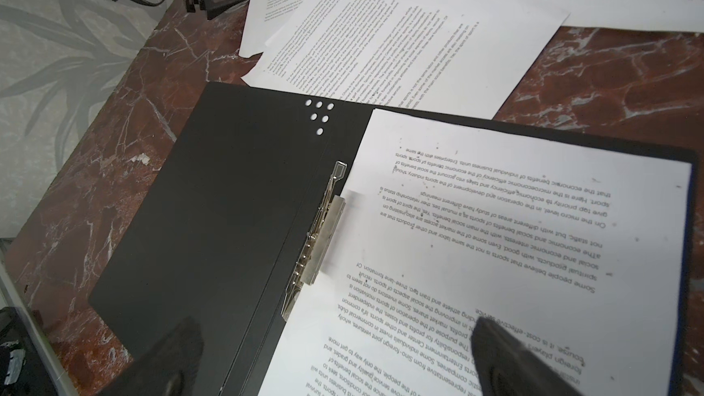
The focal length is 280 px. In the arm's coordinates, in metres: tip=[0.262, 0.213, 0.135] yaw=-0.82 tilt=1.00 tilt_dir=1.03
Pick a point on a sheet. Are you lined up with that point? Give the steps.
Sheet: pixel (388, 38)
Spot straight below the gripper: (401, 327)
Error right in the picture ≈ 0.020 m, ignoring height (the point only appears left of the landing spot because of the viewpoint)
Error up in the picture ≈ 0.265 m
Picture right, in the arm's axes = (cos(yaw), sin(yaw)) = (cos(-0.82), sin(-0.82)) = (0.682, -0.731)
Picture up, in the arm's axes = (-sin(yaw), cos(yaw)) = (0.731, 0.682)
Move = error right · picture right + error up · picture up = 0.020 · (0.682, -0.731) + 0.265 · (0.731, 0.682) = (0.207, 0.166) m
New position = tip + move = (0.262, 0.213) + (0.207, 0.166) = (0.469, 0.379) m
Length of the move = √(0.207² + 0.166²) = 0.265 m
Lined up (within 0.02 m)? 0.265 ≥ 0.02, so no
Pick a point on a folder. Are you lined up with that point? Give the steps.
Folder: pixel (212, 258)
Spot straight below the gripper: (401, 327)
Error right in the picture ≈ -0.185 m
Error up in the picture ≈ 0.061 m
Picture right, in the arm's axes = (cos(yaw), sin(yaw)) = (cos(-0.82), sin(-0.82)) = (0.682, -0.731)
Picture up, in the arm's axes = (-sin(yaw), cos(yaw)) = (0.731, 0.682)
Move = error right · picture right + error up · picture up = -0.185 · (0.682, -0.731) + 0.061 · (0.731, 0.682) = (-0.082, 0.177) m
New position = tip + move = (0.262, 0.213) + (-0.082, 0.177) = (0.180, 0.390) m
Length of the move = √((-0.082)² + 0.177²) = 0.195 m
Lined up (within 0.02 m)? 0.195 ≥ 0.02, so no
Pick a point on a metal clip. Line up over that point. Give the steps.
Metal clip: pixel (331, 206)
Spot straight below the gripper: (401, 327)
Error right in the picture ≈ -0.041 m
Error up in the picture ≈ 0.083 m
Picture right, in the arm's axes = (cos(yaw), sin(yaw)) = (cos(-0.82), sin(-0.82)) = (0.682, -0.731)
Picture up, in the arm's axes = (-sin(yaw), cos(yaw)) = (0.731, 0.682)
Move = error right · picture right + error up · picture up = -0.041 · (0.682, -0.731) + 0.083 · (0.731, 0.682) = (0.033, 0.087) m
New position = tip + move = (0.262, 0.213) + (0.033, 0.087) = (0.295, 0.300) m
Length of the move = √(0.033² + 0.087²) = 0.093 m
Lined up already (within 0.02 m)? 0.093 ≥ 0.02, so no
